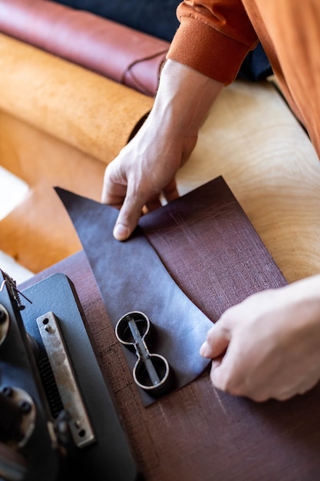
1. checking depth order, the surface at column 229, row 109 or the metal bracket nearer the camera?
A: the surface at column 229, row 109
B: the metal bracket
B: the metal bracket
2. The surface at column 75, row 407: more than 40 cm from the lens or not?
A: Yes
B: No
A: Yes
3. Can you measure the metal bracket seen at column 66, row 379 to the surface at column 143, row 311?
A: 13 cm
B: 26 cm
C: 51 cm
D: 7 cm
A: 13 cm
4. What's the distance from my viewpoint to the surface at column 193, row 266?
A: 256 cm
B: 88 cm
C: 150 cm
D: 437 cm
B: 88 cm
